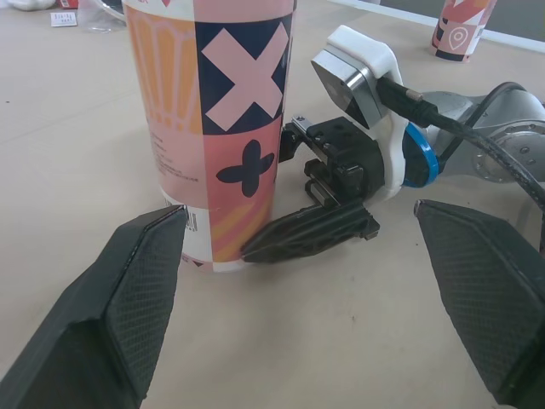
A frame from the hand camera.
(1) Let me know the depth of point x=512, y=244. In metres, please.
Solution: Looks like 0.067 metres.
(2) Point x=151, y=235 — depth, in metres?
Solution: 0.074 metres from the camera.
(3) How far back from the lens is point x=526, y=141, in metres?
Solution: 0.238 metres.
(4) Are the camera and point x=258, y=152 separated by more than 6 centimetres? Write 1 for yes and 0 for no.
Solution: 1
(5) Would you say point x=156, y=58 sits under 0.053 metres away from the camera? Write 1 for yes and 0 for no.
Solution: 0
